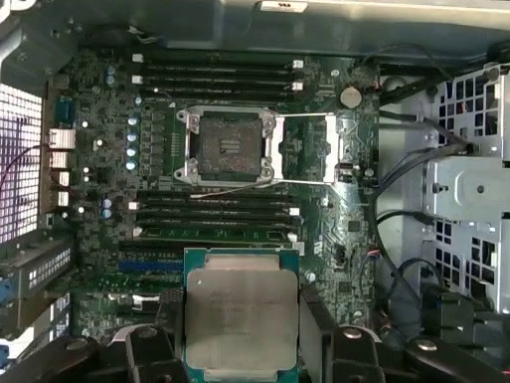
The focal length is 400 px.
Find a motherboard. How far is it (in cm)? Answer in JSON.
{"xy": [207, 149], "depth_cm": 37.2}
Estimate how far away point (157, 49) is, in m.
0.369
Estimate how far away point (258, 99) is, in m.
0.375
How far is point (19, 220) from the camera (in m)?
0.300
